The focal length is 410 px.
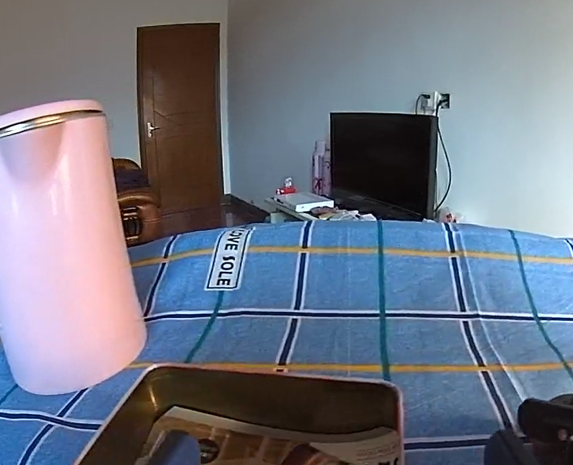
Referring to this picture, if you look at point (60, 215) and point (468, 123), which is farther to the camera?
point (468, 123)

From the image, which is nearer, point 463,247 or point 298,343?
point 298,343

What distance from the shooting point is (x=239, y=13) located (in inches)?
149.37

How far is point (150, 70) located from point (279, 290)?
425.2 cm

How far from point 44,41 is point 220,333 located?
4.36m

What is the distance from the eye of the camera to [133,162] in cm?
370.6

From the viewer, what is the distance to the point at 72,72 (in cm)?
354.1

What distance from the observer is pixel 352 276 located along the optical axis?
0.40 meters

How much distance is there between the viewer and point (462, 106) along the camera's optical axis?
160.0 centimetres

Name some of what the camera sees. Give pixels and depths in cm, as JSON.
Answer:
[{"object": "desk", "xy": [486, 336], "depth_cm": 32.3}]

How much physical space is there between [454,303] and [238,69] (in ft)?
13.43

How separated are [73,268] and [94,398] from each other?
0.323ft

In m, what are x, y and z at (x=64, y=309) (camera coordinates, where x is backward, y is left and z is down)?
(-0.275, 0.170, 0.049)

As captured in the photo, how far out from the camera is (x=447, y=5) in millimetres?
1564

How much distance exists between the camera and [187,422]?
0.768 ft

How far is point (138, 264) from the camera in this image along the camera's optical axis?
45.3 centimetres

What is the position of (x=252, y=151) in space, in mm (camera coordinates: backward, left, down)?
(-3885, 328, -784)

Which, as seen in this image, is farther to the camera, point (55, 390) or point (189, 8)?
point (189, 8)
